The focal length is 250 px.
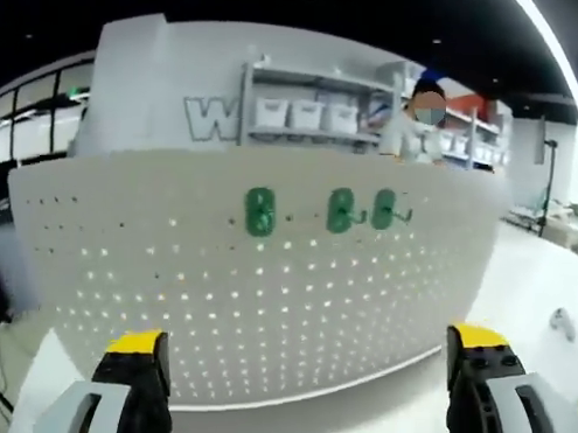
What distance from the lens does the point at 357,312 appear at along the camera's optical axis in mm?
287

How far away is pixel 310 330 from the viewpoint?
0.909 feet

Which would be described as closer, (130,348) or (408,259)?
(130,348)

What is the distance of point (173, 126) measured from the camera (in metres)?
2.244

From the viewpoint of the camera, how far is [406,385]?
32.8 centimetres

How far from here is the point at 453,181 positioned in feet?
0.878

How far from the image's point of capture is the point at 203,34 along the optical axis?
202.5 centimetres

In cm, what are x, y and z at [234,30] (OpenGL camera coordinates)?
(-63.5, 201.8, -211.4)

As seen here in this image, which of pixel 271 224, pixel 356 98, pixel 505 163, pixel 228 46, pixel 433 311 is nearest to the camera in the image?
pixel 271 224

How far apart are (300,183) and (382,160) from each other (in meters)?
0.088

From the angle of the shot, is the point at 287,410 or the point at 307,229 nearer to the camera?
the point at 307,229

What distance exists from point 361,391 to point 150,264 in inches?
14.81

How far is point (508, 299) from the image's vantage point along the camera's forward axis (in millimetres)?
520

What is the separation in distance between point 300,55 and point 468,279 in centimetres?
280.7

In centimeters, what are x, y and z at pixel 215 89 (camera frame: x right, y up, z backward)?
(-78.7, 132.4, -228.3)

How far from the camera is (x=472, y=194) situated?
11.27 inches

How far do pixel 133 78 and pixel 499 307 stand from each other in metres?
3.073

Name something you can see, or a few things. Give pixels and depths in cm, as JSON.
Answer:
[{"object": "pegboard", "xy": [138, 246], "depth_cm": 19.8}, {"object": "person", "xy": [412, 130], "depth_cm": 133.7}]
